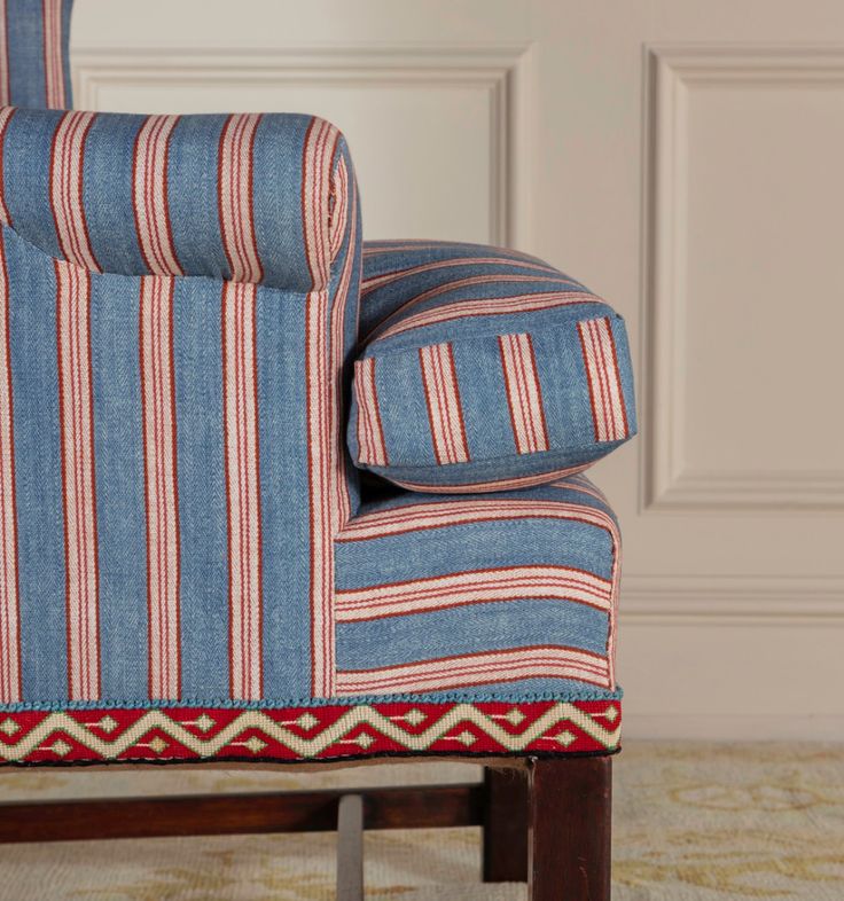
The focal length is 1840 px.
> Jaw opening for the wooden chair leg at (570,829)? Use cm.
6.2
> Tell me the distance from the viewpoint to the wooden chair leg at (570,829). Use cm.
142.3
